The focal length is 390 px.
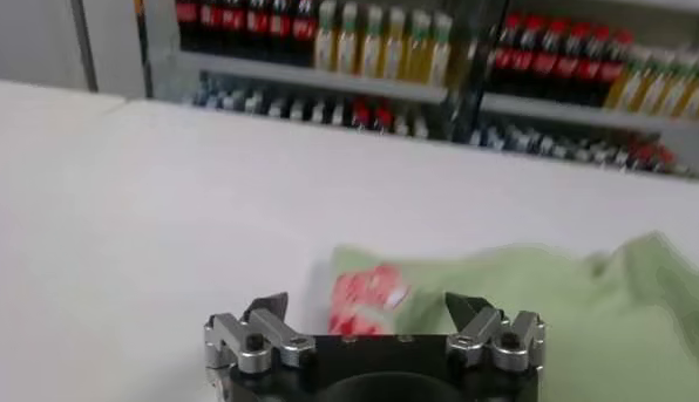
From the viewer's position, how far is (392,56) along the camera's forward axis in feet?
3.942

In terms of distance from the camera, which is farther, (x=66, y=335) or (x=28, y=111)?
(x=28, y=111)

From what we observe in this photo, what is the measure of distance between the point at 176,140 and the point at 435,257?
350 millimetres

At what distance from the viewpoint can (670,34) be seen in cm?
147.4

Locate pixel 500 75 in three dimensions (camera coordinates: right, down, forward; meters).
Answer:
(0.485, -0.403, 1.235)

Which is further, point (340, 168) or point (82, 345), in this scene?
point (340, 168)

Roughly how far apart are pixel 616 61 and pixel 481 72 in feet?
1.541

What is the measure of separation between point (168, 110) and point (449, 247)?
44.1 cm

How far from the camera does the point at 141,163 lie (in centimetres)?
43.0

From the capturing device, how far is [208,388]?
0.231 m

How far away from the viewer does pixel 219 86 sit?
144.0 cm

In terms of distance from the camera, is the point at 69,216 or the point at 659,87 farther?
the point at 659,87

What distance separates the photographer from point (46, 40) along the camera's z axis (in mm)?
1825

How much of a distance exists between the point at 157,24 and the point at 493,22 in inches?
39.43

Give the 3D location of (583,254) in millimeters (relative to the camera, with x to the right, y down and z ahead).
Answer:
(240, 55, 392)

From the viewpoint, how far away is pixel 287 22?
3.818 feet

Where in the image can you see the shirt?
(522, 302)

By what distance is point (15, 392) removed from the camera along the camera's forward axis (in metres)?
0.216
